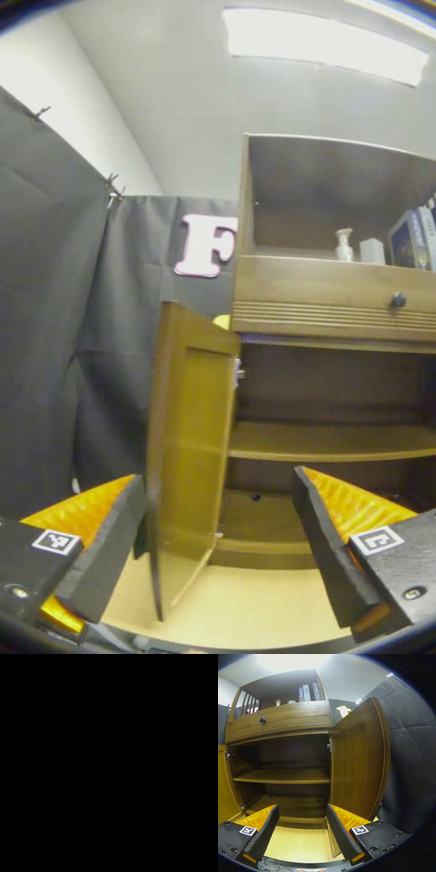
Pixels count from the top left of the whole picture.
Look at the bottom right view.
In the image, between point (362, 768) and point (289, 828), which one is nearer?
point (362, 768)

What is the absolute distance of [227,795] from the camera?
280 millimetres

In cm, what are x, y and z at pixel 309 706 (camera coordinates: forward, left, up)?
(33.8, 5.7, 27.0)

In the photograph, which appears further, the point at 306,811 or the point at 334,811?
the point at 306,811

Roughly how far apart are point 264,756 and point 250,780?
34.1cm

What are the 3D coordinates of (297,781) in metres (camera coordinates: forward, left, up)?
(0.397, 0.128, -0.094)

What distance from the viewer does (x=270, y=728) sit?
1.069ft

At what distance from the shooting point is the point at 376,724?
10.7cm

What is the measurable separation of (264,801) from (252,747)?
19.42 inches

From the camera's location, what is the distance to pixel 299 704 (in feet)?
1.087

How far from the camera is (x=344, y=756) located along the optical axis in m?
0.242

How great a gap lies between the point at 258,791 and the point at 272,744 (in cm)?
45.7

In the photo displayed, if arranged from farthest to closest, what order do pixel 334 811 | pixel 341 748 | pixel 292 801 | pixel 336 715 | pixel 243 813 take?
pixel 336 715 > pixel 292 801 > pixel 243 813 > pixel 341 748 > pixel 334 811

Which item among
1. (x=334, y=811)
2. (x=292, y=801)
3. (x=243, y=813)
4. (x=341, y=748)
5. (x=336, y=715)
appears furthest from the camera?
(x=336, y=715)

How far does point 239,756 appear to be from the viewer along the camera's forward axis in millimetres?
418

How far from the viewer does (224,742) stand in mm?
288

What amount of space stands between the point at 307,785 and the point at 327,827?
405 mm

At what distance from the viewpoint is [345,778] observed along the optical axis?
0.789 feet

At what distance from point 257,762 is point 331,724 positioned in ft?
2.114

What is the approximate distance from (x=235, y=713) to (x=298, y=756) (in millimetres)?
608

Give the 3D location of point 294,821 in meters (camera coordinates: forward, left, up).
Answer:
(0.435, 0.161, -0.380)

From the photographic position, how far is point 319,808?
58.7cm

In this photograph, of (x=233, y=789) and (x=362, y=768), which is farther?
(x=233, y=789)
